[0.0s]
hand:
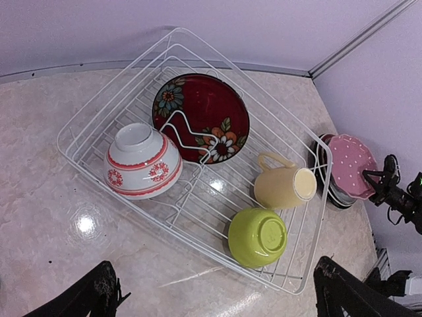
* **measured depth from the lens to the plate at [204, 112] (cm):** 34.9
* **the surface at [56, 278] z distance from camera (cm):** 25.5
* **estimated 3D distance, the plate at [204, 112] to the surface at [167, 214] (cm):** 17.3
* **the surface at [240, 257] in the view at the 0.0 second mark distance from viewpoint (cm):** 35.6
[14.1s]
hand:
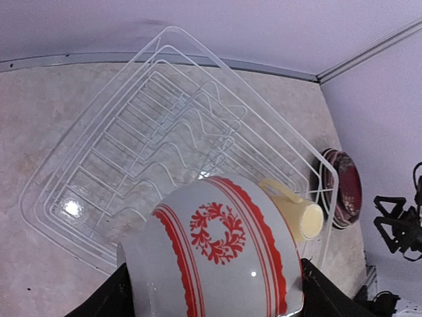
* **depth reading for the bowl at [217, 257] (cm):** 7.5
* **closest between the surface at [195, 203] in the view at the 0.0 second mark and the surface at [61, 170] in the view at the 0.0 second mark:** surface at [61, 170] in the view at the 0.0 second mark
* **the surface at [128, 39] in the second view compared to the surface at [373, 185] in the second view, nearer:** surface at [128, 39] in the second view
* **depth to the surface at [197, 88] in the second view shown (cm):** 43.3
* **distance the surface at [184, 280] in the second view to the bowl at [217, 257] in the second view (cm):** 1.4
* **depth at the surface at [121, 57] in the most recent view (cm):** 37.1
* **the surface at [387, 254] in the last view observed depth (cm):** 62.4
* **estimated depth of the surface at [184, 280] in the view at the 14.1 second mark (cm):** 7.3
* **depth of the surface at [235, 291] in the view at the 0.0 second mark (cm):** 37.3
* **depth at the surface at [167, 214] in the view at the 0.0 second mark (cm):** 36.9
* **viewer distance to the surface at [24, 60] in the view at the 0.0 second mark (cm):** 31.3
